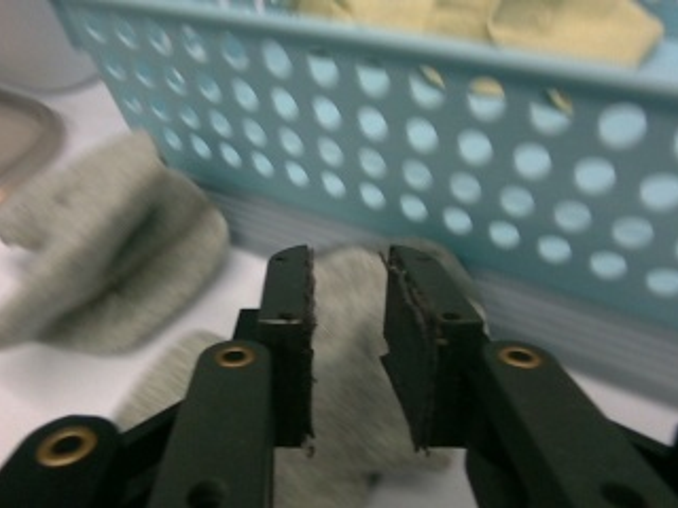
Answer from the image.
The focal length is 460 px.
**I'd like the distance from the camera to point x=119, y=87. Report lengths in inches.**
7.0

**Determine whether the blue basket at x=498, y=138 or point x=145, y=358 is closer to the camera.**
blue basket at x=498, y=138

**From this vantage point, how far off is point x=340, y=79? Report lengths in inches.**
5.1

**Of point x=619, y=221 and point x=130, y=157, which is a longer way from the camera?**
point x=130, y=157

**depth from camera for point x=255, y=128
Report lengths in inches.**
6.3

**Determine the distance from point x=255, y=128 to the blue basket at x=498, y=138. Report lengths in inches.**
3.2

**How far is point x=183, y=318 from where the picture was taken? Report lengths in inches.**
6.3

